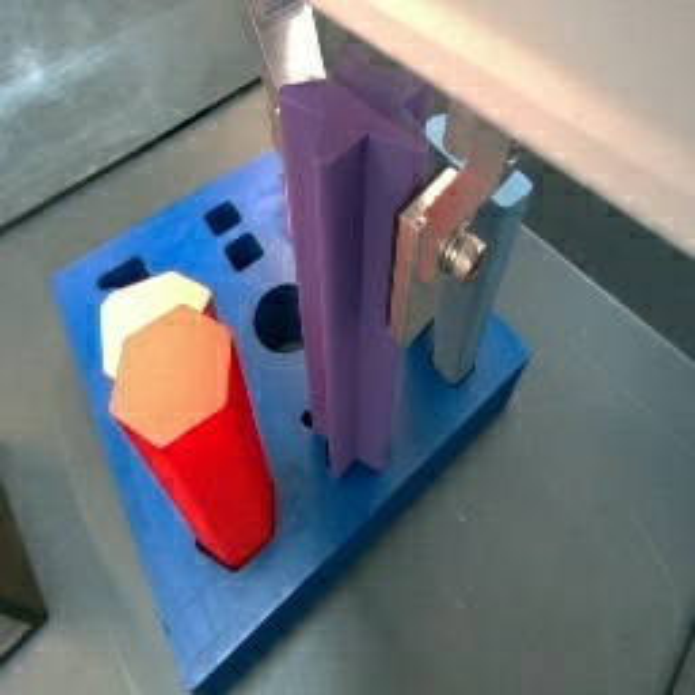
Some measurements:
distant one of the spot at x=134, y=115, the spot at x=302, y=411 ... The spot at x=134, y=115
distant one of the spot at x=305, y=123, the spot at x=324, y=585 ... The spot at x=324, y=585
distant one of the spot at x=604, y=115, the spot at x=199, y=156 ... The spot at x=199, y=156
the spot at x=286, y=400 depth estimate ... 246 mm
